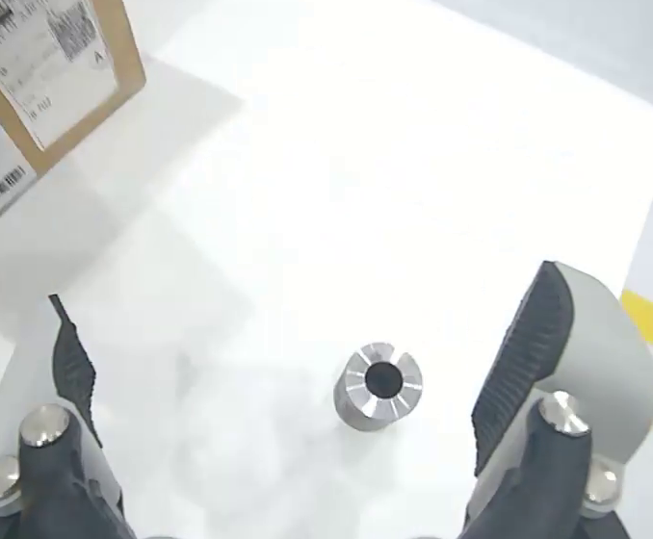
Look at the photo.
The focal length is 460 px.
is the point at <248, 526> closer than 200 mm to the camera no
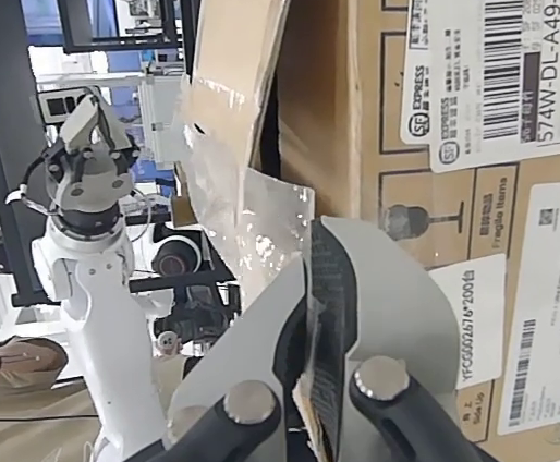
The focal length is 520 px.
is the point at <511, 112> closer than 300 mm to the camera yes
